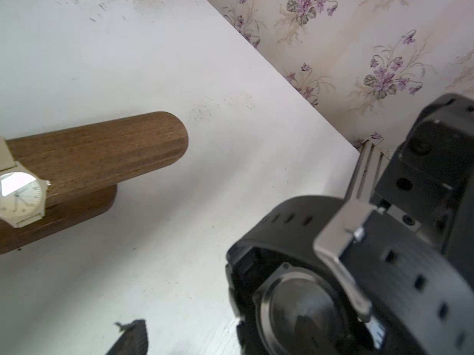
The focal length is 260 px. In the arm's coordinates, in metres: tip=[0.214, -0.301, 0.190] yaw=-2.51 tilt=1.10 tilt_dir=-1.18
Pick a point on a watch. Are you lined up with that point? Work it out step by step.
Watch: at (13, 187)
Going straight down, the gripper lands at: (136, 351)
Gap right in the image ≈ -0.109 m
Gap up in the image ≈ 0.081 m
Image right, in the arm's axes = (cos(yaw), sin(yaw)) = (cos(-2.51), sin(-2.51)) = (-0.807, -0.590)
Image up, in the arm's axes = (-sin(yaw), cos(yaw)) = (0.590, -0.807)
Move = gap right × image right + gap up × image up = -0.109 × (-0.807, -0.590) + 0.081 × (0.590, -0.807) = (0.136, -0.001) m
Target = tip + move = (0.214, -0.301) + (0.136, -0.001) = (0.350, -0.302) m
Length of the move = √(0.136² + (-0.001)²) = 0.136 m
Lined up (within 0.02 m)? 0.136 ≥ 0.02, so no
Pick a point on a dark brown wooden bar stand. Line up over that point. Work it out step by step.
Dark brown wooden bar stand: at (87, 157)
Going straight down, the gripper lands at: (136, 351)
Gap right in the image ≈ -0.075 m
Gap up in the image ≈ 0.122 m
Image right, in the arm's axes = (cos(yaw), sin(yaw)) = (cos(-2.51), sin(-2.51)) = (-0.807, -0.590)
Image up, in the arm's axes = (-sin(yaw), cos(yaw)) = (0.590, -0.807)
Move = gap right × image right + gap up × image up = -0.075 × (-0.807, -0.590) + 0.122 × (0.590, -0.807) = (0.133, -0.054) m
Target = tip + move = (0.214, -0.301) + (0.133, -0.054) = (0.347, -0.355) m
Length of the move = √(0.133² + (-0.054)²) = 0.144 m
Lined up before the move (within 0.02 m)? 0.144 ≥ 0.02, so no
